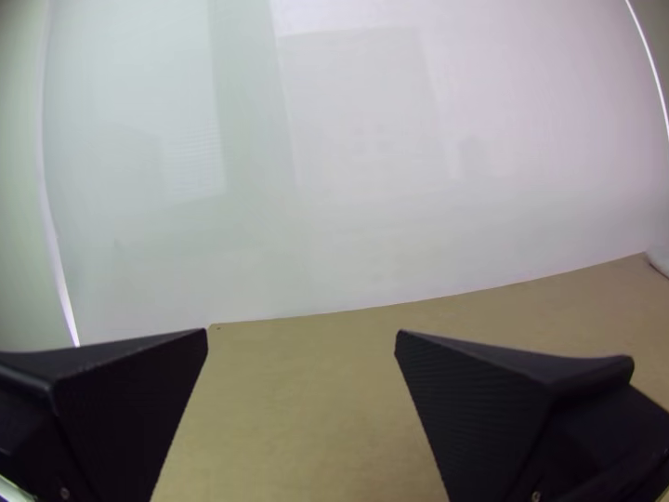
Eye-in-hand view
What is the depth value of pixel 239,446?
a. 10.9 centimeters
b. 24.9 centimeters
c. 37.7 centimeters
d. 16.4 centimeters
b
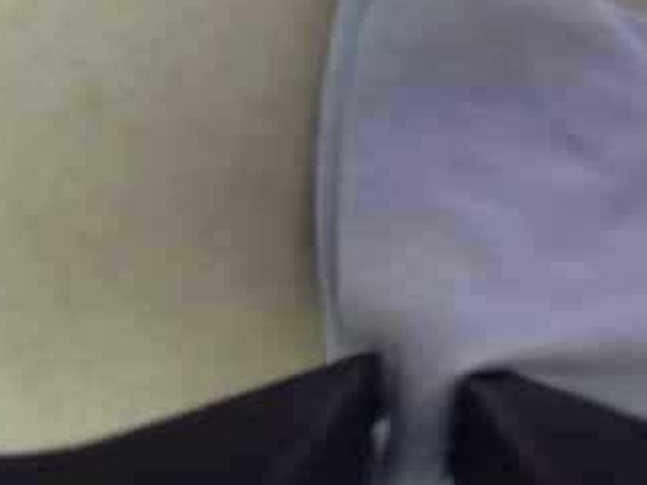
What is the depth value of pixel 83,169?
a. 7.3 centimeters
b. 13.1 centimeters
b
